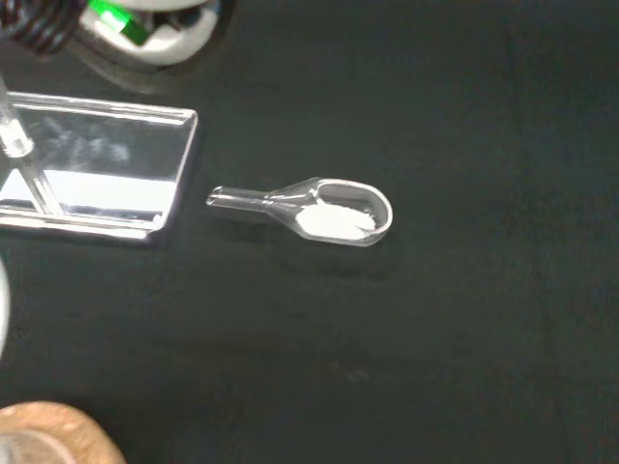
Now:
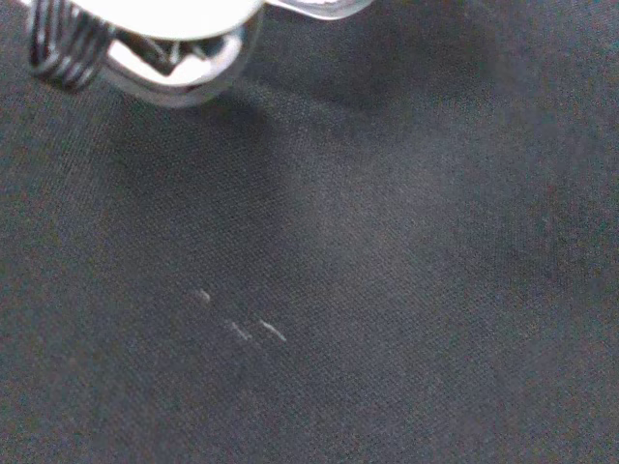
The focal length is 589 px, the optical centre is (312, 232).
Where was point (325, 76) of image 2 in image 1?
[372, 265]
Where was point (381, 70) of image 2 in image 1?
[396, 258]
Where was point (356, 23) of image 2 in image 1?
[382, 239]
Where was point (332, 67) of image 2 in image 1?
[375, 260]
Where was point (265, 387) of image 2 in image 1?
[367, 392]
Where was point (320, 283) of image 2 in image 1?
[383, 351]
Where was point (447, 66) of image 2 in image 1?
[425, 250]
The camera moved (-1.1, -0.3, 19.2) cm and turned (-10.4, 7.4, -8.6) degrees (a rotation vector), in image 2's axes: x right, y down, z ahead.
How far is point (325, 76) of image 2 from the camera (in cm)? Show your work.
In image 1: (372, 265)
Lens distortion: small
Corrected for the turn = (372, 265) rotated by (10.4, -7.4, 8.6) degrees = (298, 161)
Parallax in y = 161 − 76 = 85 px
Pixels from centre = 161 − 232 = -71 px
Depth = (focal length × move down − pixels from centre × move ahead) ÷ parallax = (589 × (-0.3) − (-71) × 19.2) ÷ 85 = (-176.7 − (-1363.2)) ÷ 85 = 1186.5 ÷ 85 = 14.0 cm
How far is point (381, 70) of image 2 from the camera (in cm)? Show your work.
In image 1: (396, 258)
Lens distortion: small
Corrected for the turn = (396, 258) rotated by (10.4, -7.4, 8.6) degrees = (323, 158)
Parallax in y = 158 − 70 = 88 px
Pixels from centre = 158 − 232 = -74 px
Depth = (focal length × move down − pixels from centre × move ahead) ÷ parallax = (589 × (-0.3) − (-74) × 19.2) ÷ 88 = (-176.7 − (-1420.8)) ÷ 88 = 1244.1 ÷ 88 = 14.1 cm
